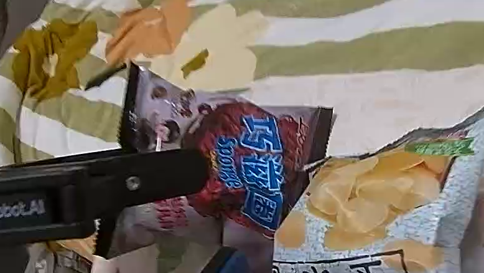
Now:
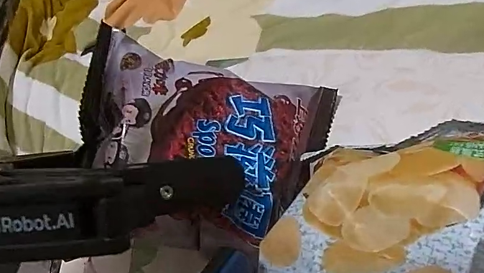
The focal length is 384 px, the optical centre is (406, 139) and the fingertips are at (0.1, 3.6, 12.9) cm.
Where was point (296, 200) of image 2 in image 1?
[301, 198]
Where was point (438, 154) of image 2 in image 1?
[407, 154]
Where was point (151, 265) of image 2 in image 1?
[178, 268]
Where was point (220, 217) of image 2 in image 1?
[240, 214]
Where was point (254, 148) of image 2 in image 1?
[265, 157]
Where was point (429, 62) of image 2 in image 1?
[409, 81]
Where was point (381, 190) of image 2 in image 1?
[365, 185]
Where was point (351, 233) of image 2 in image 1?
[345, 219]
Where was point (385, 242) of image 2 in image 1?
[371, 224]
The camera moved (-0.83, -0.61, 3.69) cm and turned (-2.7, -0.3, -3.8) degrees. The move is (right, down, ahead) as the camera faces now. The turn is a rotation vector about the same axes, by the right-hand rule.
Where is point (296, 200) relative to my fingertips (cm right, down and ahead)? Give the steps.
In image 1: (301, 198)
Lens distortion: small
Without the rotation = (301, 198) rotated by (2.7, 0.3, 3.8) degrees = (301, 173)
Shift in y = 173 - 200 = -27 px
Pixels from centre = 173 - 139 = 34 px
Depth = (focal length * move down - pixels from centre * move ahead) / shift = (384 * (-0.61) - 34 * 3.69) / (-27) = (-234.24 - 125.46) / (-27) = -359.7 / (-27) = 13.3 cm
Right of the camera = (x - centre x) * depth / focal length = (296 - 406) * 13.3 / 384 = -3.8 cm
Down from the camera = (y - centre y) * depth / focal length = (200 - 139) * 13.3 / 384 = 2.1 cm
From the fingertips = (right, down, depth) - fingertips = (-3.8, 2.1, 13.3) - (0.1, 3.6, 12.9) = (-3.9, -1.5, 0.4) cm
Is that point where the fingertips would close? maybe
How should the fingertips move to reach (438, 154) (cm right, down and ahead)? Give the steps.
In image 1: (407, 154)
Lens distortion: small
Without the rotation = (407, 154) rotated by (2.7, 0.3, 3.8) degrees = (409, 136)
Shift in x = 409 - 438 = -29 px
Pixels from centre = 409 - 406 = 3 px
Depth = (focal length * move right - pixels from centre * move ahead) / shift = (384 * (-0.83) - 3 * 3.69) / (-29) = (-318.72 - 11.07) / (-29) = -329.79 / (-29) = 11.4 cm
Right of the camera = (x - centre x) * depth / focal length = (438 - 406) * 11.4 / 384 = 1.0 cm
Down from the camera = (y - centre y) * depth / focal length = (154 - 139) * 11.4 / 384 = 0.4 cm
From the fingertips = (right, down, depth) - fingertips = (1.0, 0.4, 11.4) - (0.1, 3.6, 12.9) = (0.9, -3.2, -1.5) cm
Is that point where the fingertips would close? no
